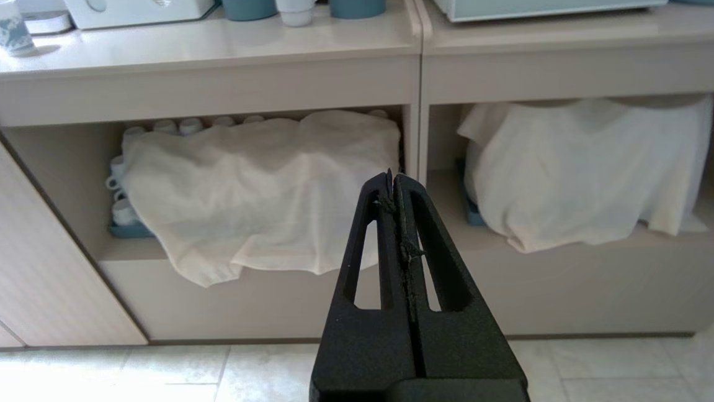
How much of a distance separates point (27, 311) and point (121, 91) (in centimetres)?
83.9

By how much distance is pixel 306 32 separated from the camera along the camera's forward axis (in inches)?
29.83

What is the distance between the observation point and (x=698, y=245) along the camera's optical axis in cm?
92.7

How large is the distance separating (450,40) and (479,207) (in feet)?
1.387

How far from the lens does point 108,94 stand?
0.728 meters

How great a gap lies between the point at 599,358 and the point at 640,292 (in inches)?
9.19

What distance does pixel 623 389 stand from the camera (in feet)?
3.492

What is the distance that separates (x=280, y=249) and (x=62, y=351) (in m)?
0.887

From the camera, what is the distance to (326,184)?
945 millimetres

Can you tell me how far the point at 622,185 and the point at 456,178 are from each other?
15.96 inches

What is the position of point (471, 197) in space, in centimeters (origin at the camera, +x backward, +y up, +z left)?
(-102.7, 1.0, -29.4)

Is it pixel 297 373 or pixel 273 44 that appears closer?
pixel 273 44

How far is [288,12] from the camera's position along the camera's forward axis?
30.38 inches

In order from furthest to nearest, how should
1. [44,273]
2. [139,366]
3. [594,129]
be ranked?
[139,366] > [44,273] > [594,129]

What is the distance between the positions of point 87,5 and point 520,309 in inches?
49.75

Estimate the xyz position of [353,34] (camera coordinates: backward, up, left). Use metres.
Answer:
(-0.724, 0.298, 0.006)

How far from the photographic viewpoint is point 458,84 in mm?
701

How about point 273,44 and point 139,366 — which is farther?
point 139,366

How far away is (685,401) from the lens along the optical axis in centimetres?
101.4

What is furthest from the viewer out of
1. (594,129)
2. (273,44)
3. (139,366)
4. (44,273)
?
(139,366)

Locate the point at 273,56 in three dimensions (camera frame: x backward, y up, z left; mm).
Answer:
(-676, 242, 140)

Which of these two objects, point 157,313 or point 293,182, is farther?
point 157,313

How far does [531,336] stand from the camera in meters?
1.178
